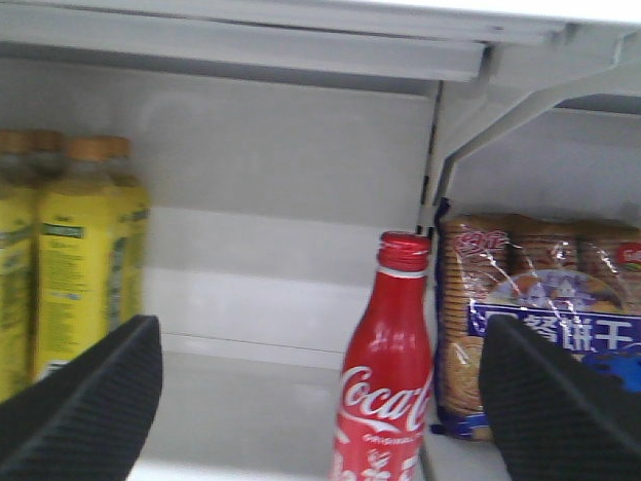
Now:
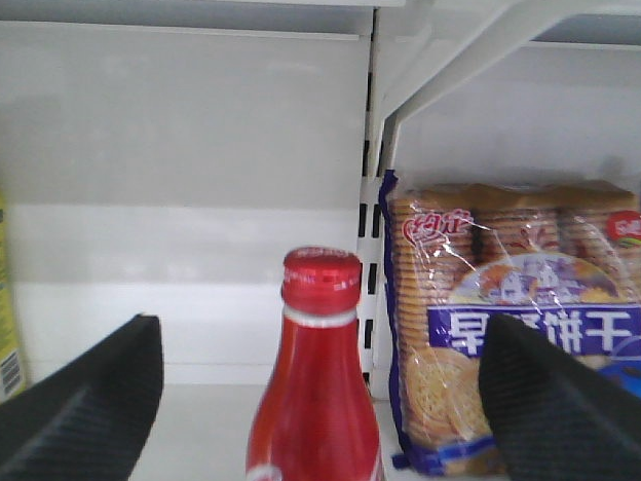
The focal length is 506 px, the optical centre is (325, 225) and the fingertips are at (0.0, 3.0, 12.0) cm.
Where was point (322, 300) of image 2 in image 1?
[404, 260]
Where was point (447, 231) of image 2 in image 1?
[487, 247]
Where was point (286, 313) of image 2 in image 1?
[379, 269]
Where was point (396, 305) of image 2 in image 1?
[442, 304]
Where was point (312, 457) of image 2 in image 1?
[389, 362]
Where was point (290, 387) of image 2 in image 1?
[378, 316]
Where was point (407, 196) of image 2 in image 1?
[457, 219]
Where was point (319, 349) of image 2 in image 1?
[399, 292]
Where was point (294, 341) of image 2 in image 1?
[383, 286]
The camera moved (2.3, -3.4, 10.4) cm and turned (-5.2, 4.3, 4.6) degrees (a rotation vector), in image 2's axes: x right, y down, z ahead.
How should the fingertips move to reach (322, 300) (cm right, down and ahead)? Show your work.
In image 1: (404, 260)
Lens distortion: small
Corrected for the turn = (404, 260) rotated by (5.2, -4.3, -4.6) degrees = (366, 209)
Parallax in y = 209 - 300 = -91 px
Pixels from centre = 209 - 225 = -16 px
Depth = (focal length * move down - pixels from centre * move ahead) / parallax = (506 * (-3.4) - (-16) * 10.4) / (-91) = (-1720.4 - (-166.4)) / (-91) = -1554 / (-91) = 17.1 cm
Right of the camera = (x - centre x) * depth / focal length = (322 - 325) * 17.1 / 506 = -0.1 cm
Down from the camera = (y - centre y) * depth / focal length = (300 - 225) * 17.1 / 506 = 2.5 cm
From the fingertips = (right, down, depth) - fingertips = (-0.1, 2.5, 17.1) - (0.0, 3.0, 12.0) = (-0.1, -0.5, 5.1) cm
Would the fingertips close on that exact spot? no
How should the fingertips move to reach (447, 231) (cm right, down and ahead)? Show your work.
In image 1: (487, 247)
Lens distortion: small
Corrected for the turn = (487, 247) rotated by (5.2, -4.3, -4.6) degrees = (446, 190)
Parallax in y = 190 - 231 = -41 px
Pixels from centre = 190 - 225 = -35 px
Depth = (focal length * move down - pixels from centre * move ahead) / parallax = (506 * (-3.4) - (-35) * 10.4) / (-41) = (-1720.4 - (-364)) / (-41) = -1356.4 / (-41) = 33.1 cm
Right of the camera = (x - centre x) * depth / focal length = (447 - 325) * 33.1 / 506 = 8.0 cm
Down from the camera = (y - centre y) * depth / focal length = (231 - 225) * 33.1 / 506 = 0.4 cm
From the fingertips = (right, down, depth) - fingertips = (8.0, 0.4, 33.1) - (0.0, 3.0, 12.0) = (8.0, -2.6, 21.1) cm
Would the fingertips close on that exact spot? no
